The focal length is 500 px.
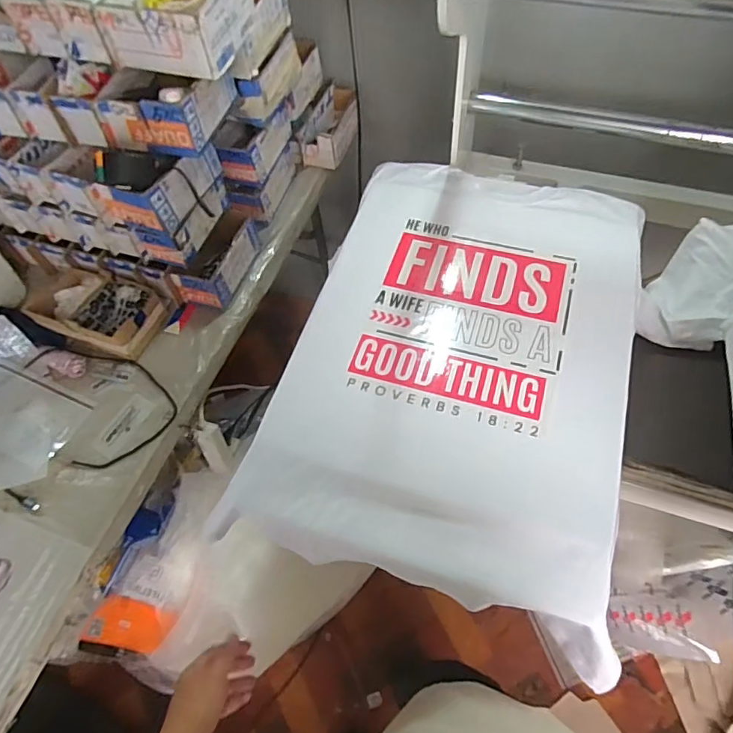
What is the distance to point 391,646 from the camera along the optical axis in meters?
1.265

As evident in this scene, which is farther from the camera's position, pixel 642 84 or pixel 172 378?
pixel 642 84

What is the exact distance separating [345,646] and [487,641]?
1.162 feet

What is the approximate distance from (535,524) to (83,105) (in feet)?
2.466

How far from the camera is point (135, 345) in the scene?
81.3 centimetres

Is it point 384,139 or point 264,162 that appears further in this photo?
point 384,139

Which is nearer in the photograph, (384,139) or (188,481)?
(188,481)

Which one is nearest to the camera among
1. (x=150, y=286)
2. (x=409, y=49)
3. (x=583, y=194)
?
(x=583, y=194)

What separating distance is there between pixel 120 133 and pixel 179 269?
21.0 cm

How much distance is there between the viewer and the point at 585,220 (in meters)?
0.713

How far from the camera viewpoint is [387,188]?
797 millimetres

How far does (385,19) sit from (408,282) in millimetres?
568

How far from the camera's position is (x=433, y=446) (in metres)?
0.569

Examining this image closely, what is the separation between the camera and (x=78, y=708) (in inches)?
48.70

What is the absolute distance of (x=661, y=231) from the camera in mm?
795

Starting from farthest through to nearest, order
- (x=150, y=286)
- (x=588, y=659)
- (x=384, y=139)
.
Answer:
(x=384, y=139)
(x=150, y=286)
(x=588, y=659)

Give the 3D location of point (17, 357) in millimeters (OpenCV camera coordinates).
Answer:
(-547, -15, 800)

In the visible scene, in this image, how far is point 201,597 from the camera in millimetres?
934

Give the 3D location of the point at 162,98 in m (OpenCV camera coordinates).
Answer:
(-0.251, -0.332, 0.616)

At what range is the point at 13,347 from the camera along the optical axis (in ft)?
2.604

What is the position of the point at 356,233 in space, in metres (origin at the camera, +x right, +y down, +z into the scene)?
(-0.014, -0.199, 0.736)

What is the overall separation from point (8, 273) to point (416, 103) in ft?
2.733

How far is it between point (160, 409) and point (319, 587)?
385mm
